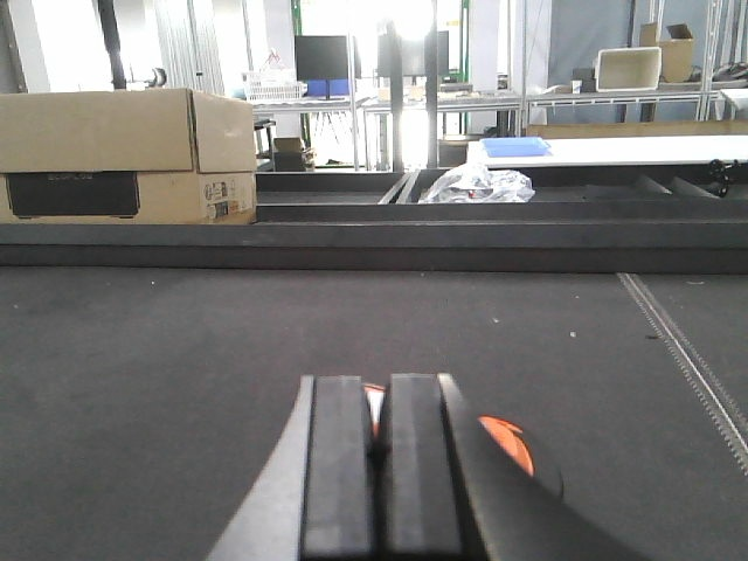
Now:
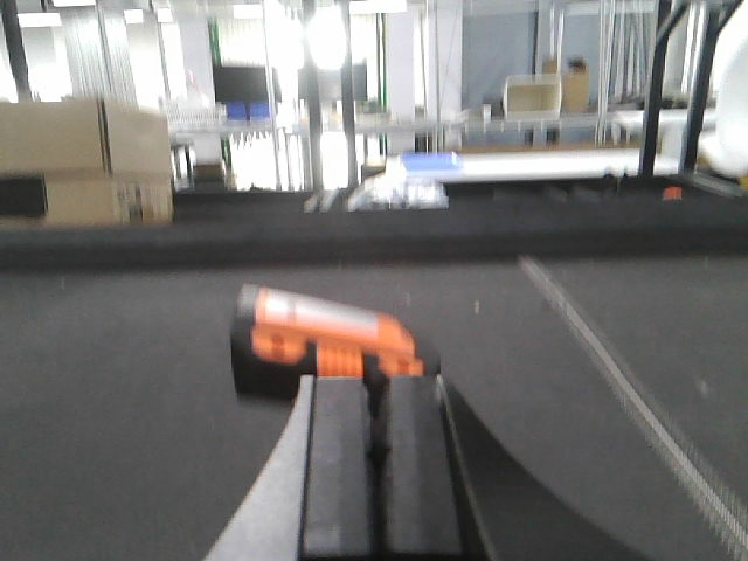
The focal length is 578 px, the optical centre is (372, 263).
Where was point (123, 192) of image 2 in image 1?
[210, 189]
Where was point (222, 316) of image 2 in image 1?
[304, 330]
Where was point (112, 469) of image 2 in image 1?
[199, 509]
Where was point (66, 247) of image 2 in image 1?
[156, 243]
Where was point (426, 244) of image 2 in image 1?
[514, 255]
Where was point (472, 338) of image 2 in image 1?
[568, 375]
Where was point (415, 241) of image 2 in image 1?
[503, 251]
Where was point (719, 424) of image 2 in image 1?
out of view
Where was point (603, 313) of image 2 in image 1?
[718, 352]
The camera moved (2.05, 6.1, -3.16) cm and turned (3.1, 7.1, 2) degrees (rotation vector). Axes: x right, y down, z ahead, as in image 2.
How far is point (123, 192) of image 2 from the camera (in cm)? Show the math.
In image 1: (210, 189)
Lens distortion: small
Without the rotation = (210, 189) rotated by (-3.1, -7.1, -2) degrees = (129, 225)
Parallax in y = 225 - 192 = 33 px
Pixels from centre = 225 - 263 = -38 px
Depth = (focal length · move down - pixels from centre · move ahead) / parallax = (578 · 6.1 - (-38) · (-3.16)) / 33 = (3525.8 - 120.08) / 33 = 3405.72 / 33 = 103.2 cm
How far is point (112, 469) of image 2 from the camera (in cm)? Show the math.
In image 1: (199, 509)
Lens distortion: small
Without the rotation = (199, 509) rotated by (-3.1, -7.1, -2) degrees = (122, 567)
Parallax in y = 567 - 469 = 98 px
Pixels from centre = 567 - 263 = 304 px
Depth = (focal length · move down - pixels from centre · move ahead) / parallax = (578 · 6.1 - 304 · (-3.16)) / 98 = (3525.8 - (-960.64)) / 98 = 4486.44 / 98 = 45.8 cm
